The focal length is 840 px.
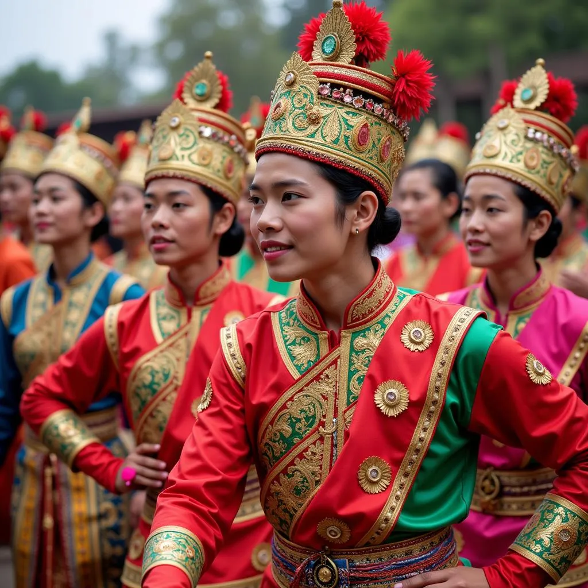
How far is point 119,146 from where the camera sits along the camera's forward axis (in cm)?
625

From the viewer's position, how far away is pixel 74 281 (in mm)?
4309

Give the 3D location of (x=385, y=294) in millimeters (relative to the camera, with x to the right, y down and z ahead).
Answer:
(253, 2, 2330)

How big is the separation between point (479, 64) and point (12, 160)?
13.8 m

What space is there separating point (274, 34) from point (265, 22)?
2.49 metres

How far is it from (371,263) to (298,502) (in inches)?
27.3

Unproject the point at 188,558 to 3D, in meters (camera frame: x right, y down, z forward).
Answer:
(-0.25, 0.61, 1.96)

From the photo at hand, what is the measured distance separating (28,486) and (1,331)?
780mm

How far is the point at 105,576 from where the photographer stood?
391 centimetres

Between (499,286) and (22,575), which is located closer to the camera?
(499,286)

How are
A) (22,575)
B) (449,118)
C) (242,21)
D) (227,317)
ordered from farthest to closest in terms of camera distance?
(242,21) → (449,118) → (22,575) → (227,317)

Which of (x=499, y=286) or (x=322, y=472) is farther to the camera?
(x=499, y=286)

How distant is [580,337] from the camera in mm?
3033

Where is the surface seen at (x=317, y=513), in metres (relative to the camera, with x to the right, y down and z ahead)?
(0.06, 0.55, 2.13)

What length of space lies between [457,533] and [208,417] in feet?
4.32

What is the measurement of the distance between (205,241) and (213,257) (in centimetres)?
11

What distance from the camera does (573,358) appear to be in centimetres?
301

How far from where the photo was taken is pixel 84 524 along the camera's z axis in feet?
12.9

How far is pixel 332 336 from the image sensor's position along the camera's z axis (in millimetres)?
2311

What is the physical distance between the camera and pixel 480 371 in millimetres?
2168

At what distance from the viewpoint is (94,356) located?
336cm

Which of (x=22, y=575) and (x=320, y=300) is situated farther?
(x=22, y=575)

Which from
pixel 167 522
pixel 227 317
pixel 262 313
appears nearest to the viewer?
pixel 167 522
